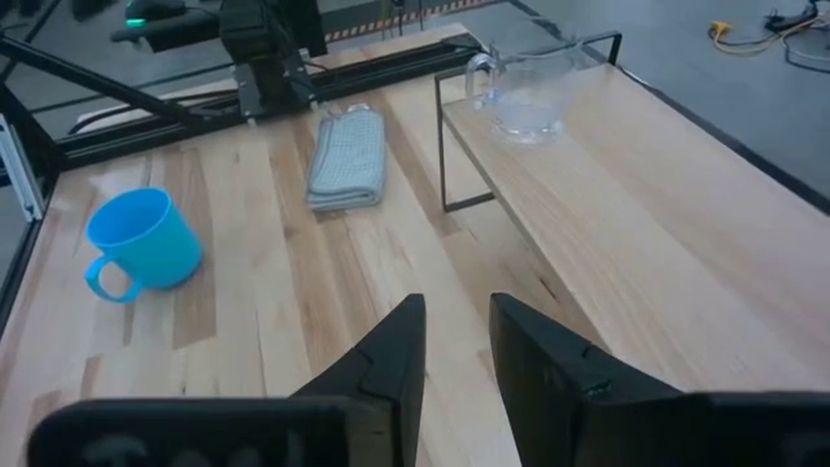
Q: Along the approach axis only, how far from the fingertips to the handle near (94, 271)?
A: 27.7 centimetres
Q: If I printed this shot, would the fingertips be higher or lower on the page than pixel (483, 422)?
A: Higher
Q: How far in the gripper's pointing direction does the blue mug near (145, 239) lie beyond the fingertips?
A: 30.1 centimetres
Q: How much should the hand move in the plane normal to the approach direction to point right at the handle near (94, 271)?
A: Left 32.9 centimetres / down 12.2 centimetres
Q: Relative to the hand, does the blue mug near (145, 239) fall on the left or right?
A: Left
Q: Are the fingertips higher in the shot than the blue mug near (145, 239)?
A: No
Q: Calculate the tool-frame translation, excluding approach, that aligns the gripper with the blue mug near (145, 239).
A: Left 28.6 centimetres / down 9.7 centimetres
